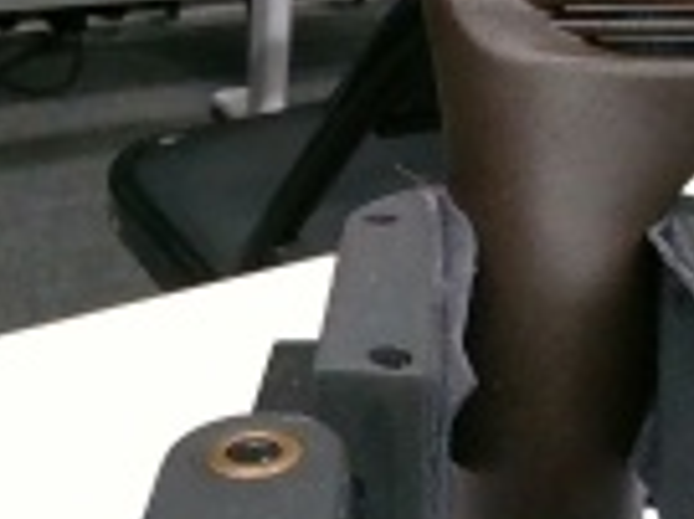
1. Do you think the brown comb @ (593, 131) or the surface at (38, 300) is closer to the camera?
the brown comb @ (593, 131)
